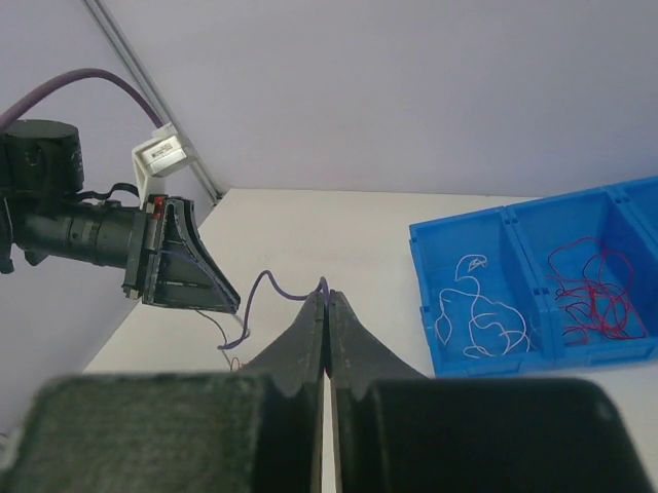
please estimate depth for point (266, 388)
1.5 inches
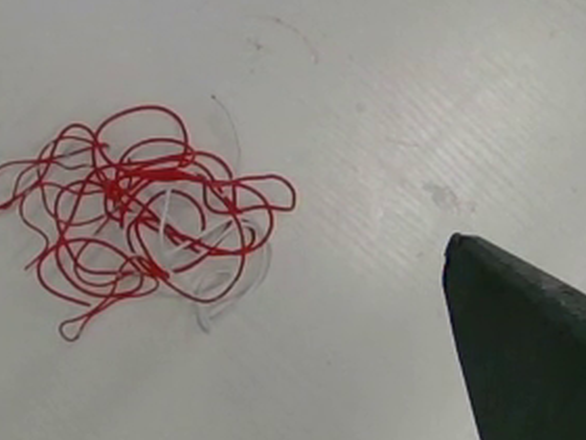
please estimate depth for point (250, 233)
15.9 inches
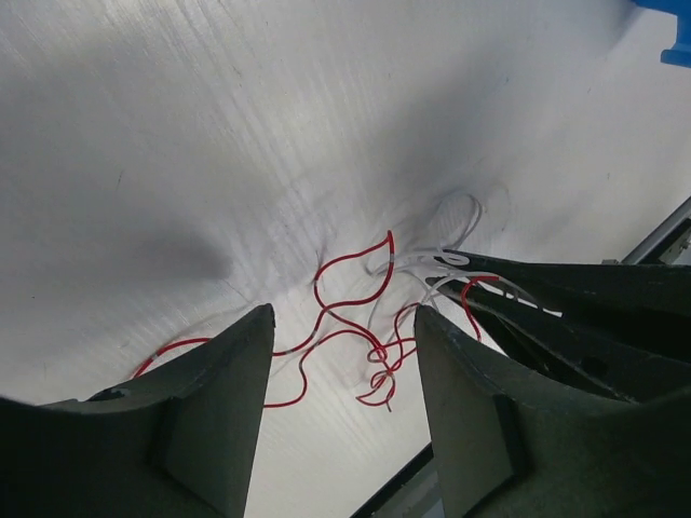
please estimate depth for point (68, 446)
1.8 inches
